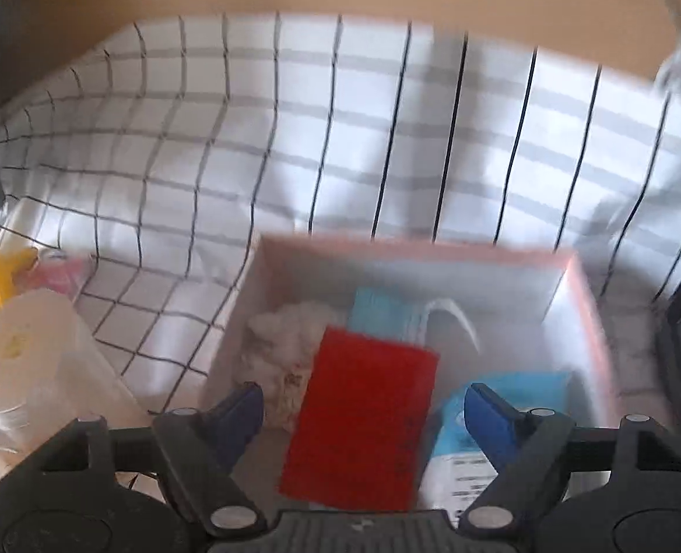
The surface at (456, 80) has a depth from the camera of 262 millimetres.
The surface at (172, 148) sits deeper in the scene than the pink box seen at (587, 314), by 111 millimetres.
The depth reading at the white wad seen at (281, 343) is 233 millimetres.
